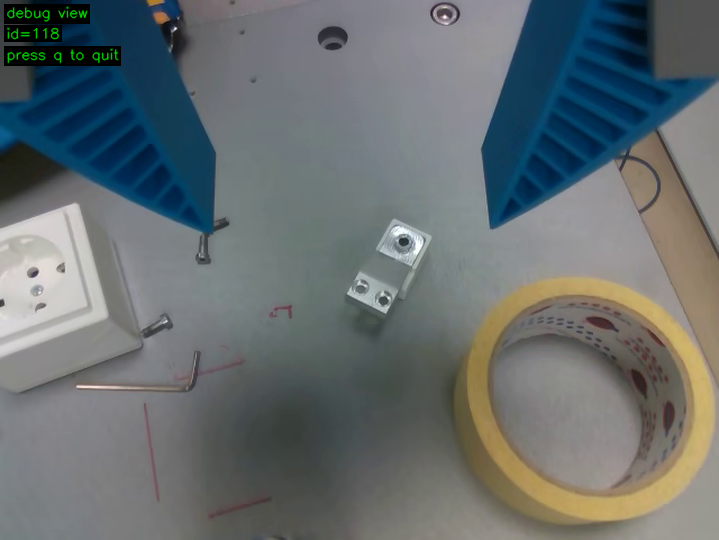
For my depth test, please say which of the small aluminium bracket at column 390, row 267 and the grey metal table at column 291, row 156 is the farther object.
The grey metal table.
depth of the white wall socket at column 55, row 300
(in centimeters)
Approx. 30.7 cm.
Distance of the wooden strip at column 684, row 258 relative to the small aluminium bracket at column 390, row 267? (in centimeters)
Approx. 15.7 cm.
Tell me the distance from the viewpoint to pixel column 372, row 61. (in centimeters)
Approx. 41.3 cm.
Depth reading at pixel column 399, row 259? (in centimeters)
Approx. 33.4 cm.
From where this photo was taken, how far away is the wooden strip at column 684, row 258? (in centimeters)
Approx. 35.9 cm.
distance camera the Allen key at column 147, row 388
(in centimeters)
Approx. 33.5 cm.
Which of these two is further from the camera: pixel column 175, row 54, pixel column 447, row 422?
Pixel column 175, row 54.
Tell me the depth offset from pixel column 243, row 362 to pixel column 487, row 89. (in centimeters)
Approx. 6.3 cm.
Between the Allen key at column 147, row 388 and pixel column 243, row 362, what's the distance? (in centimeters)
Approx. 4.7 cm.
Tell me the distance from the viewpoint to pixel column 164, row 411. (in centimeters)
Approx. 33.1 cm.
